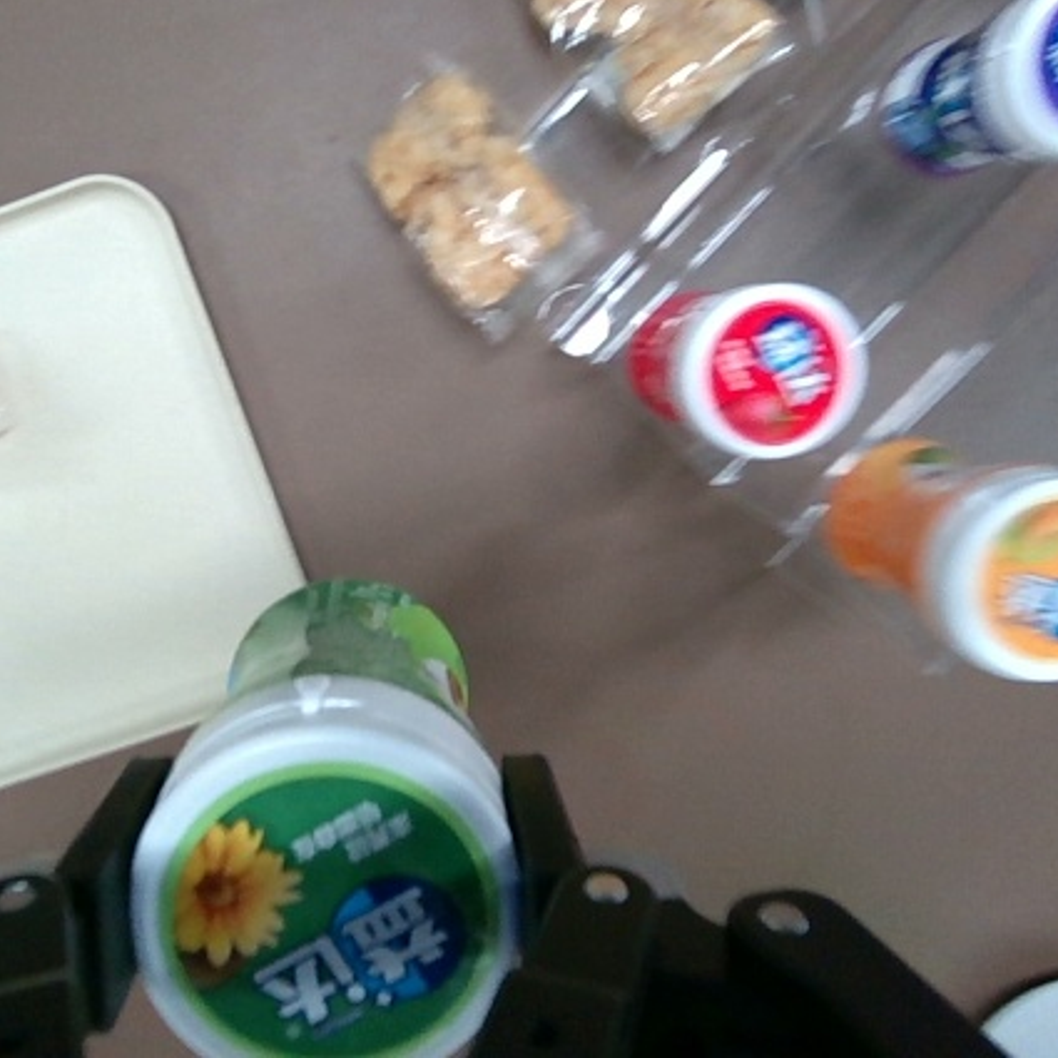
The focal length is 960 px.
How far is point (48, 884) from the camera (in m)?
0.11
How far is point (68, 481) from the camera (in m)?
0.47
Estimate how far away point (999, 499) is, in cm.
24.2
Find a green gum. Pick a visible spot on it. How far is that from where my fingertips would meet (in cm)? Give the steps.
Where the fingertips would meet: pixel (344, 791), depth ≈ 15.5 cm
Green gum: pixel (322, 897), depth ≈ 12.9 cm
Ahead = object depth − fingertip depth = 12.9 − 15.5 = -2.6 cm
Right of the fingertips ≈ -0.1 cm
Down from the fingertips ≈ 0.6 cm
Straight-line distance = √(ahead² + right² + down²) = √((-2.6)² + (-0.1)² + 0.6²) = 2.7 cm
